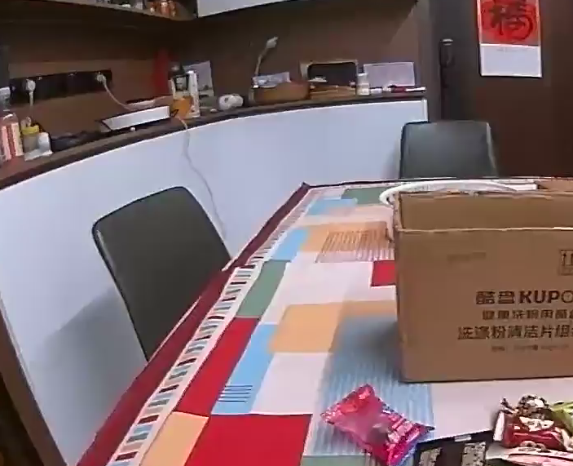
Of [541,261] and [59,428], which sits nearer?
[541,261]

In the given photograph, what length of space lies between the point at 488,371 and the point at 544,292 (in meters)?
0.09

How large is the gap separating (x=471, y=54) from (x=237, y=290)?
2.26 meters

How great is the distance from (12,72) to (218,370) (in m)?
1.48

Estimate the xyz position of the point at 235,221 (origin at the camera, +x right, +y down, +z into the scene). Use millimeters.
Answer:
(-228, -55, 2261)

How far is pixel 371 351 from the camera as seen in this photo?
1.682ft

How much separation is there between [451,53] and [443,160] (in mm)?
914

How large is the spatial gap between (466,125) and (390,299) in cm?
152.9

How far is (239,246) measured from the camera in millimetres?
2254

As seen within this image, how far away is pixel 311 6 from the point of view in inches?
92.13

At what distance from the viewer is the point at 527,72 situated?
239.2 cm

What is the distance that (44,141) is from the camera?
146.7 cm

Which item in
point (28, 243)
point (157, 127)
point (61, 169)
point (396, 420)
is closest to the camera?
point (396, 420)

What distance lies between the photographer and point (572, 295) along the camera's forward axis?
37.6 cm

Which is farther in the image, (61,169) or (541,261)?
(61,169)

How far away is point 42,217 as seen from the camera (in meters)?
1.09

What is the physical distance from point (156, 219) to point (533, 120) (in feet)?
7.12

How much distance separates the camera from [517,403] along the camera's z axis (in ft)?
1.25

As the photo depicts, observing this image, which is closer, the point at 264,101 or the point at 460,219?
the point at 460,219

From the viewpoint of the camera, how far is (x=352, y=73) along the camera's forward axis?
2.37 metres

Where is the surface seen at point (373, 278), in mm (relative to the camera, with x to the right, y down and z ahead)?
(124, 65, 706)

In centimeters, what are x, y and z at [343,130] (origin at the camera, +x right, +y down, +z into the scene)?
(24.2, -46.4, 223.4)

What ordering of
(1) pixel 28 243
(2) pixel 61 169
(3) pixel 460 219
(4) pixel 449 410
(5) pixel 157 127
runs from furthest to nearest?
(5) pixel 157 127
(2) pixel 61 169
(1) pixel 28 243
(3) pixel 460 219
(4) pixel 449 410
